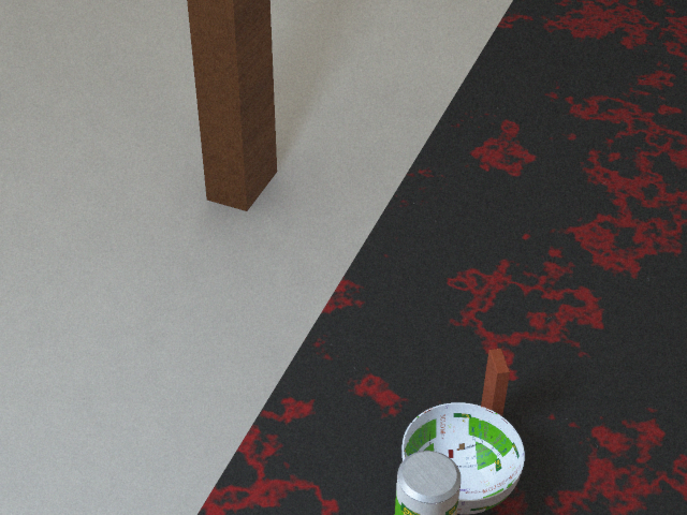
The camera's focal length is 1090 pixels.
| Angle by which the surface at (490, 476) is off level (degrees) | 36 |
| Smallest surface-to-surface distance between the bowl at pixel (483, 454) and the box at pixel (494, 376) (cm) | 1.6 |
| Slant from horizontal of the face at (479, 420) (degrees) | 77 |
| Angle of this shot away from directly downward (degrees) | 47 |
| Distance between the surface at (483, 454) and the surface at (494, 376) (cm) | 8.0 |
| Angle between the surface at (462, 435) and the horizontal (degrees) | 53 |
